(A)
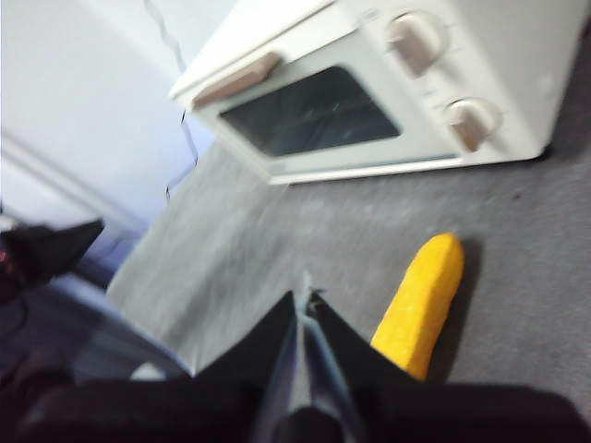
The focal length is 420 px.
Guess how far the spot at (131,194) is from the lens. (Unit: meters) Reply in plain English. I'd estimate 1.766 m.
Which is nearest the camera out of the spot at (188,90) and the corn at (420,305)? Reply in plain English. The corn at (420,305) is in front.
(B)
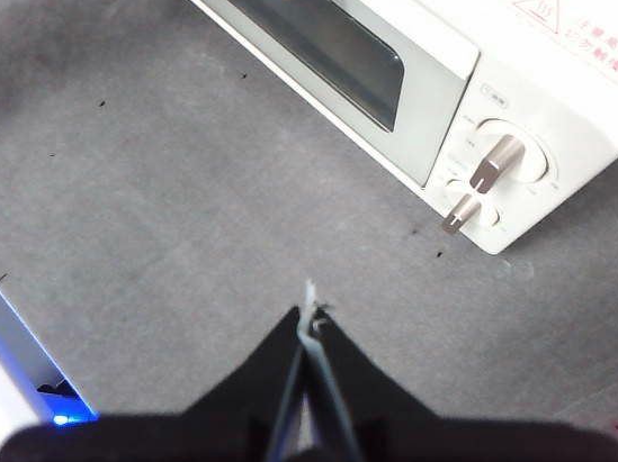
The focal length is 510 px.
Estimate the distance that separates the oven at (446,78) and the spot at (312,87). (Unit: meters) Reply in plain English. approx 0.145 m
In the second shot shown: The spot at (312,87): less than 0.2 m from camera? no
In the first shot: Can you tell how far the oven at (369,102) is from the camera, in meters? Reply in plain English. Roughly 0.330 m.
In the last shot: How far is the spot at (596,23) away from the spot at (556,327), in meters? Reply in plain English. Close to 0.231 m.
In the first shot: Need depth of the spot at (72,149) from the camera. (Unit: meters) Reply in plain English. It's roughly 1.642 m from the lens.
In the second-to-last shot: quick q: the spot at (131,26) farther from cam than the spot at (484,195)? yes
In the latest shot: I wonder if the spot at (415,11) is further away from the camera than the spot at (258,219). no
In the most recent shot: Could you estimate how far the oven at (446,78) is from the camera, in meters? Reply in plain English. Somewhere near 0.225 m.
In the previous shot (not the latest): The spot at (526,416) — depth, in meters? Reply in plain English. It's roughly 0.053 m from the lens.
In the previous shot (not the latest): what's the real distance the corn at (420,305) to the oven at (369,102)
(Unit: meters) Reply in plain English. About 0.161 m.
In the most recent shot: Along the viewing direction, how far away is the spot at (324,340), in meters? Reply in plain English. Depth: 0.110 m.
